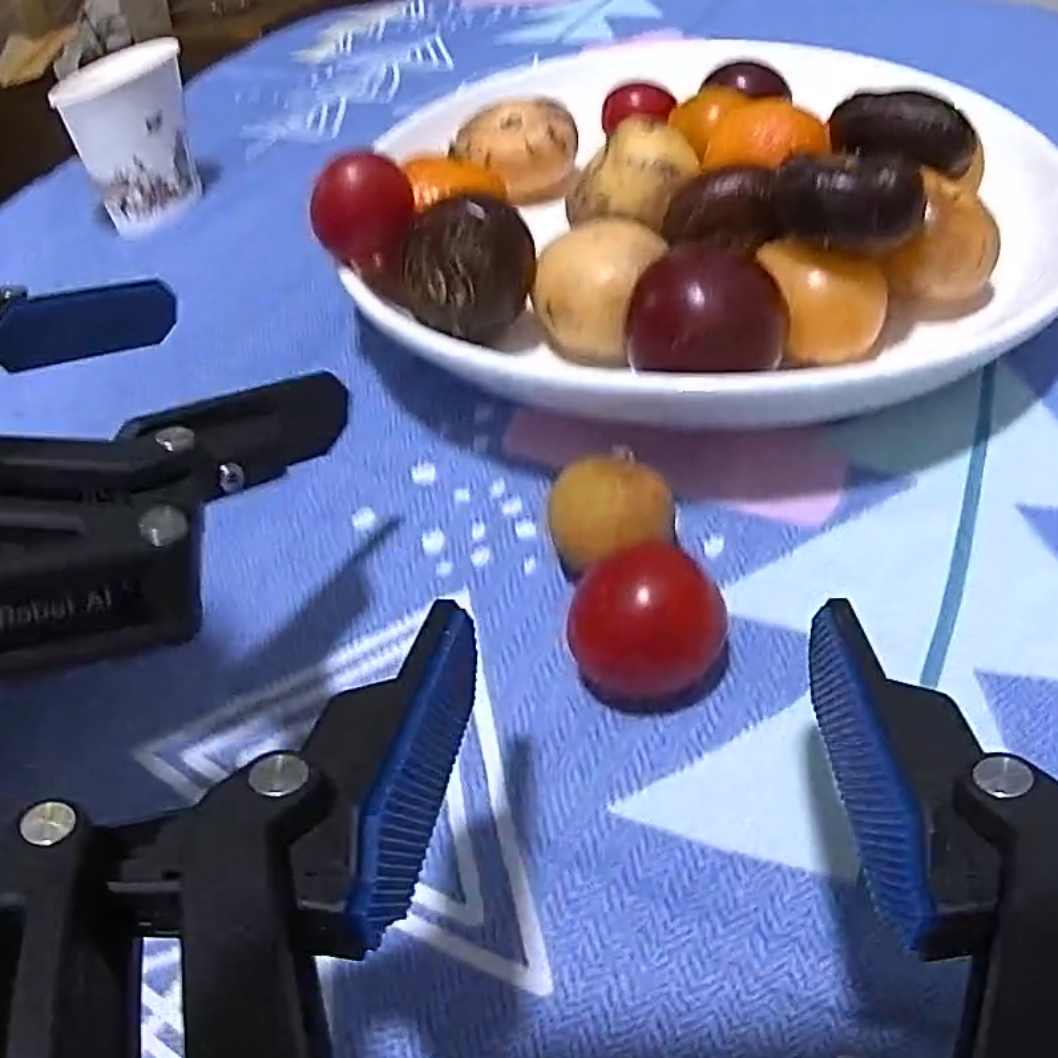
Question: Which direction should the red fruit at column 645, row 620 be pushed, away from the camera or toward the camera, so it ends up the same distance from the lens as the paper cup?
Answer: away from the camera

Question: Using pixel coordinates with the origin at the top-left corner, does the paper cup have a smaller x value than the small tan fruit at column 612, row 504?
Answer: yes

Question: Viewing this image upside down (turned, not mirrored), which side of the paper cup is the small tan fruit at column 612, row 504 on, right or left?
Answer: left

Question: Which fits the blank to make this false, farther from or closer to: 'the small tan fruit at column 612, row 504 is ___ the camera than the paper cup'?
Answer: farther from

